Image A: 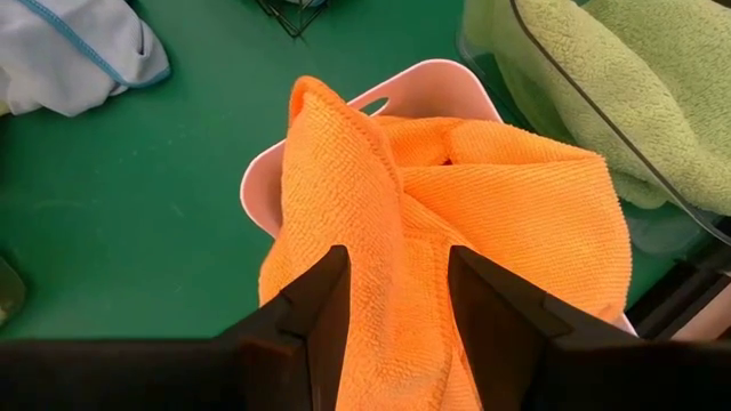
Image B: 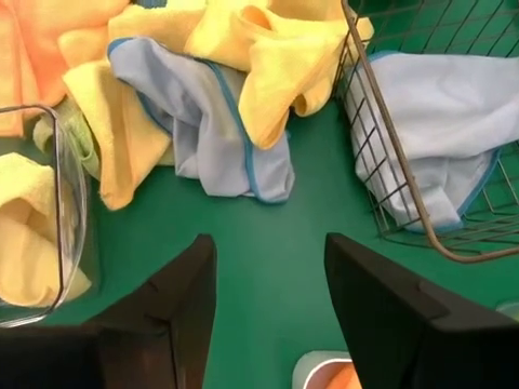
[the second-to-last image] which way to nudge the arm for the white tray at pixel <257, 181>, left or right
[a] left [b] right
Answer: a
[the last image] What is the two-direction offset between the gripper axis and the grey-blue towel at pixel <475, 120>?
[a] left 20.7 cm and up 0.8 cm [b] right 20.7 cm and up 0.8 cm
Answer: b
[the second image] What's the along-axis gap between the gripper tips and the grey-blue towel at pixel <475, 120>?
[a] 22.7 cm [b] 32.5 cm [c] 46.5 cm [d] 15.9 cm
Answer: a
